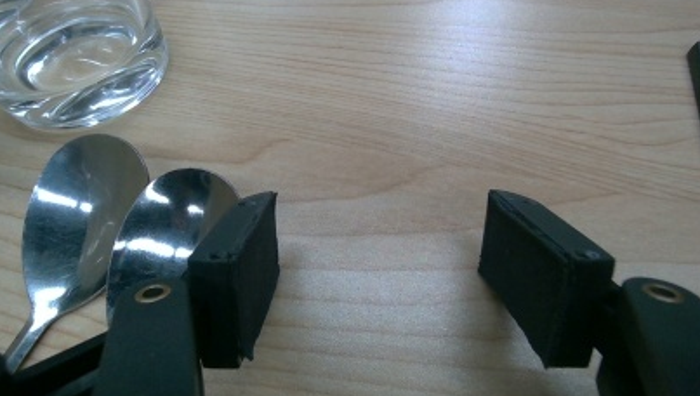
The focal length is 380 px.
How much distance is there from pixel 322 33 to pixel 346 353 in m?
0.13

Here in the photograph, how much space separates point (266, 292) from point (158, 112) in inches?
3.72

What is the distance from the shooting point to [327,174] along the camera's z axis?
125mm

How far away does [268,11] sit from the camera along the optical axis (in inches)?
6.78

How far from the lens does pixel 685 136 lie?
129 millimetres

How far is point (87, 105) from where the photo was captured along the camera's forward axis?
0.14 meters

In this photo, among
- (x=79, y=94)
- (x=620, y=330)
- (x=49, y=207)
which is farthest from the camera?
(x=79, y=94)

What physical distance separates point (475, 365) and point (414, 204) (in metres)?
0.05

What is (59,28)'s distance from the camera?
0.15 meters

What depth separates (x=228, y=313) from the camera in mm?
65

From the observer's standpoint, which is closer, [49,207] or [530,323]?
[530,323]

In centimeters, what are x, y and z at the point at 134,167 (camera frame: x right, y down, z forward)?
(-6.2, -0.9, 10.7)

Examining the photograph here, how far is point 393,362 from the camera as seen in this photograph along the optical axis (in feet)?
0.31

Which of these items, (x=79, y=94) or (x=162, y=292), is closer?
(x=162, y=292)

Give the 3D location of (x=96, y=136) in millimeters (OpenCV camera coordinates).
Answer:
(-74, -18, 110)

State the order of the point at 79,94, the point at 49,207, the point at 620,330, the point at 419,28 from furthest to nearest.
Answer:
the point at 419,28 > the point at 79,94 > the point at 49,207 > the point at 620,330

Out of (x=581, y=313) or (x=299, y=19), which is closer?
(x=581, y=313)

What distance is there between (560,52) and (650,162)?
0.186 ft

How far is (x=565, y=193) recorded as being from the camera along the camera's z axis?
0.389ft

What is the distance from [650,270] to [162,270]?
131 millimetres

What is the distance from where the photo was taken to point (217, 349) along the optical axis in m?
0.07

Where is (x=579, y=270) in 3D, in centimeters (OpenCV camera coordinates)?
(3.9, 1.2, 6.4)

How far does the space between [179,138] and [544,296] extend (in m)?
0.12
